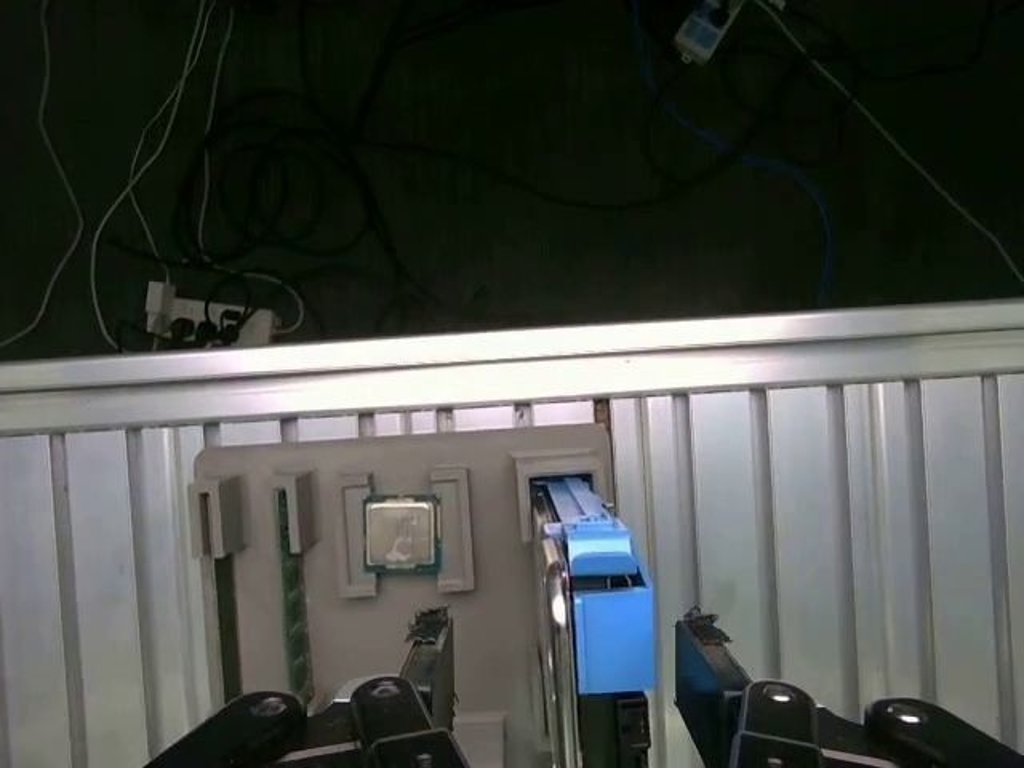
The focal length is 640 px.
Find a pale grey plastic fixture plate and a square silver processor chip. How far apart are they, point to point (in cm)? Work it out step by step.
Pale grey plastic fixture plate: pixel (320, 463), depth: about 31.0 cm
Square silver processor chip: pixel (400, 533), depth: about 29.9 cm
Difference across the image: about 5.2 cm
Depth difference = 31.0 - 29.9 = 1.1 cm
Straight-line distance = sqrt(difference across the image^2 + depth difference^2) = sqrt(5.2^2 + 1.1^2) = 5.3 cm
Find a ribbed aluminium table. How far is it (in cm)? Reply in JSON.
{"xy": [800, 527], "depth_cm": 31.9}
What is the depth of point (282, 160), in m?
1.133
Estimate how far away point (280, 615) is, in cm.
30.9
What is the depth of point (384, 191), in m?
1.131
